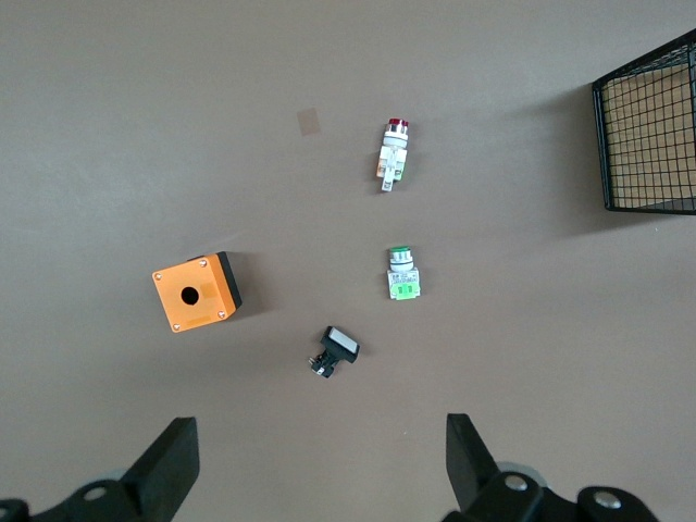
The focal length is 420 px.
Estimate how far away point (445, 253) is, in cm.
53.9
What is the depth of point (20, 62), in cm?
51.3
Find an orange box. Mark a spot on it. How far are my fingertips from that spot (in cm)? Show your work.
Where the fingertips would meet: pixel (324, 425), depth ≈ 16.4 cm
Orange box: pixel (199, 293), depth ≈ 49.0 cm
Ahead = object depth - fingertip depth = 49.0 - 16.4 = 32.6 cm
Right of the fingertips ≈ -16.6 cm
Down from the fingertips ≈ -3.0 cm
Distance = sqrt(ahead^2 + right^2 + down^2) = sqrt(32.6^2 + (-16.6)^2 + (-3.0)^2) = 36.7 cm
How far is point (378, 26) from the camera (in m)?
0.495
